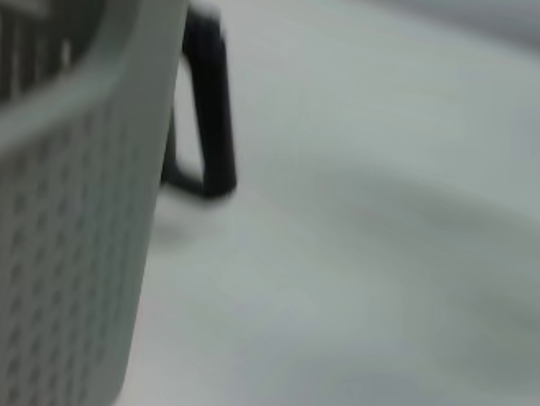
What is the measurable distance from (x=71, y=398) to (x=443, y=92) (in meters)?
0.469

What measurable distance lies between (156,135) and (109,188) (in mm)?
30

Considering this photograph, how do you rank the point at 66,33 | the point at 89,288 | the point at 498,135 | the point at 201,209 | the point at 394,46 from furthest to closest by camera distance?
the point at 394,46
the point at 498,135
the point at 201,209
the point at 66,33
the point at 89,288

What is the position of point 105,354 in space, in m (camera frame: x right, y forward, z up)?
(-0.054, 0.333, -0.050)

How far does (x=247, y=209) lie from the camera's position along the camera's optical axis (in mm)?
524

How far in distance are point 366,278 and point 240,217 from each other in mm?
76

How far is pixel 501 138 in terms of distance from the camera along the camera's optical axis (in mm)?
667

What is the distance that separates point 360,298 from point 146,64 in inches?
8.49

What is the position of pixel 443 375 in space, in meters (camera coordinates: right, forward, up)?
(0.075, 0.424, -0.075)

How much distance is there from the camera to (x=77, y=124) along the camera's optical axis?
25.8 centimetres

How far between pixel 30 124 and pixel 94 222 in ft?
0.229

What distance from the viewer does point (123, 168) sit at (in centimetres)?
29.6

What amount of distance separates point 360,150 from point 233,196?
0.112m

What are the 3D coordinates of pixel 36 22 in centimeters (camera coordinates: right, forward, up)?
(-8.1, 36.3, 6.3)

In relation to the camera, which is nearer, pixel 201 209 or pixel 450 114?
pixel 201 209

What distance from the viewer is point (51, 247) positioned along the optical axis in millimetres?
267

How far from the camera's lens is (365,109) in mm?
669

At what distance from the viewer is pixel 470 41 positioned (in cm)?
83.4

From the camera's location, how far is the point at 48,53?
1.200 ft

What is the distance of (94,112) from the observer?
0.871 ft

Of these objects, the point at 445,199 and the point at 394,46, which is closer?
the point at 445,199

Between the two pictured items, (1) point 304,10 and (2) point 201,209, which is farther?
(1) point 304,10

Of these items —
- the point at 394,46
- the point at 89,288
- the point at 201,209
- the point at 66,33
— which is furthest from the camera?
the point at 394,46
